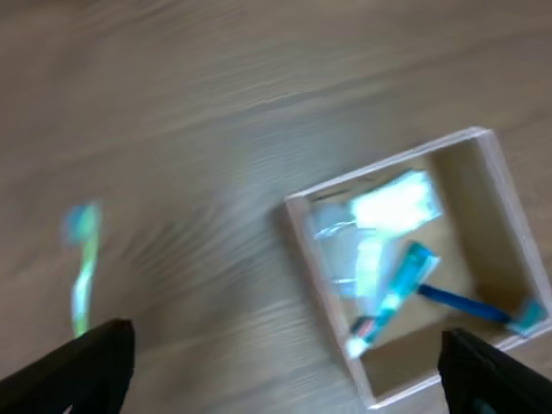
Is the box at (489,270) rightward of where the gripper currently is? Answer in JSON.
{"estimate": true}
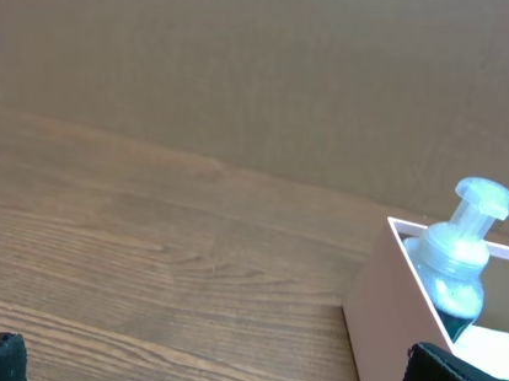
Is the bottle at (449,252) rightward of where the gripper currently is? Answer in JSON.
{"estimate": true}
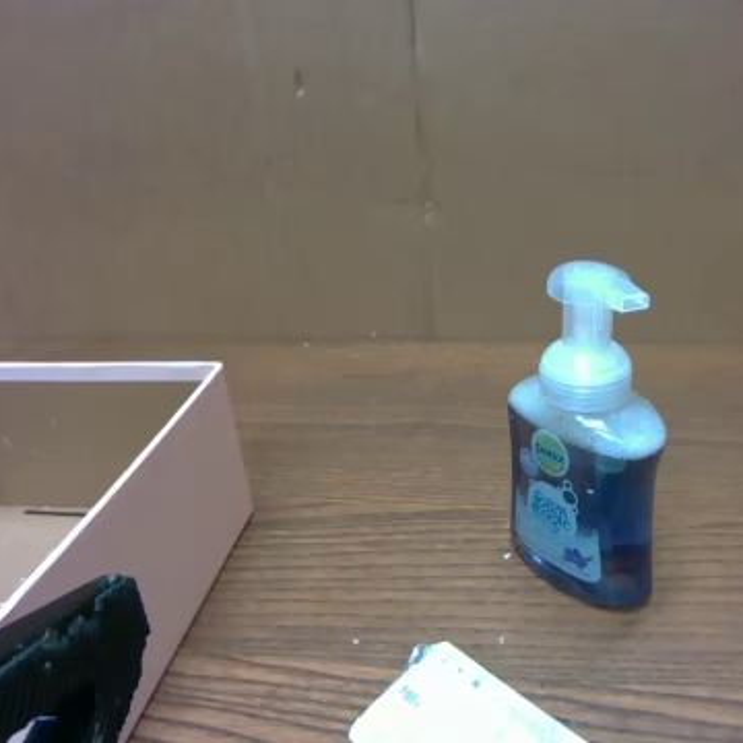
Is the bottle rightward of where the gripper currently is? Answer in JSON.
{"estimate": true}
